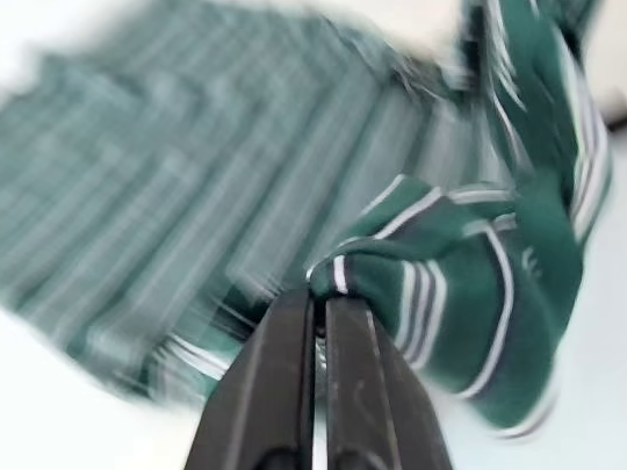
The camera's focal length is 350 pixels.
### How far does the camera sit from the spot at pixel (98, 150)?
193 mm

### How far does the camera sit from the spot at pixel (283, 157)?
196 mm

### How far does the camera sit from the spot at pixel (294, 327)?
70 mm

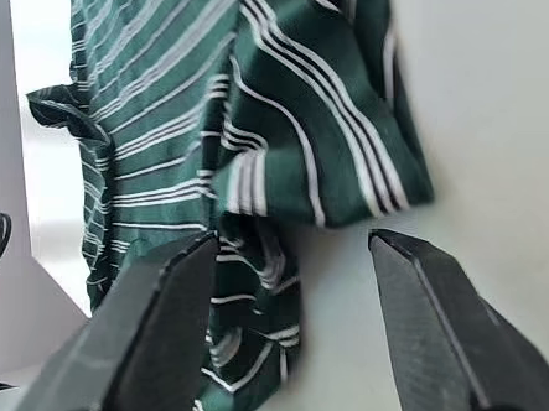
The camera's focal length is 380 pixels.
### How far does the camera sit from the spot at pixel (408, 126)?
108 mm

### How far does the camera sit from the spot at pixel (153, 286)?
67 mm

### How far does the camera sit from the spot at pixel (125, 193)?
281 mm

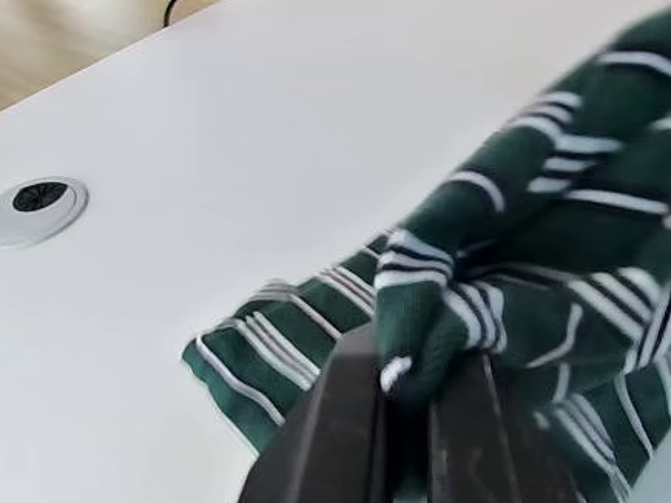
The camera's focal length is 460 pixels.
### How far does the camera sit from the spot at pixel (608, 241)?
84 mm

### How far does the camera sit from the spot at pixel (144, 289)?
244 mm

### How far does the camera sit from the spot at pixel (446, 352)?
68 mm

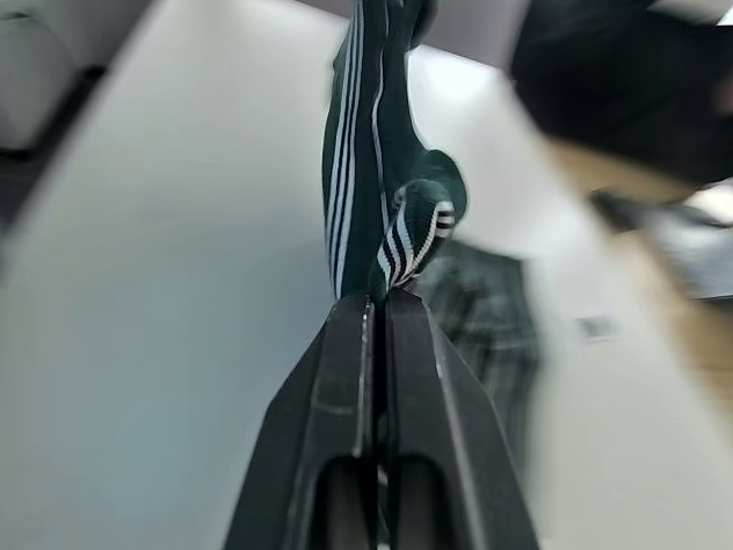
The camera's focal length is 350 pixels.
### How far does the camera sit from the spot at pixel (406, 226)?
92 mm

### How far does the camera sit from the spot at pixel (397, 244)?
93 mm

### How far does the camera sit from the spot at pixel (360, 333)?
69 mm

